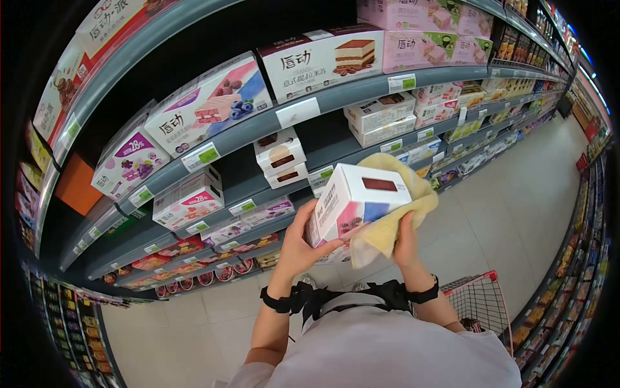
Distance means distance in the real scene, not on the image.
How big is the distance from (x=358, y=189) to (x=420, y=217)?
107 mm

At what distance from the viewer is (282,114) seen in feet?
1.133

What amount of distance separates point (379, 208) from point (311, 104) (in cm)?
23.0

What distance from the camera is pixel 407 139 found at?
0.580 meters

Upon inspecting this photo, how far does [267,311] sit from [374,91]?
1.599ft

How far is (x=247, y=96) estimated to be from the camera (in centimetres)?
29.5

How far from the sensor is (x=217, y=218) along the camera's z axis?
555 millimetres

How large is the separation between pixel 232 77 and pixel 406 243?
0.369 meters

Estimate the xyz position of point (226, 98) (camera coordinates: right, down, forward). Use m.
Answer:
(-0.150, -0.159, 0.279)

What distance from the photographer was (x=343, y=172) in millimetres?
247

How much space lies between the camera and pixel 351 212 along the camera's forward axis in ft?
0.796

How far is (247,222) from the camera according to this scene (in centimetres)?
70.3

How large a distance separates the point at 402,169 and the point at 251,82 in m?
0.281

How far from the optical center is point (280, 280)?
310 mm

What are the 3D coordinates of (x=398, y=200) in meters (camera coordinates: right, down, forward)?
(0.108, 0.009, 0.250)

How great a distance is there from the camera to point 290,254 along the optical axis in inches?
12.13

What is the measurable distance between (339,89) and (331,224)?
0.261 meters

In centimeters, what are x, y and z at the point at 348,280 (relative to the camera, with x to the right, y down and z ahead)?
(19.9, 55.7, 118.3)

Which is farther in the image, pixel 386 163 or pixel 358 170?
pixel 386 163
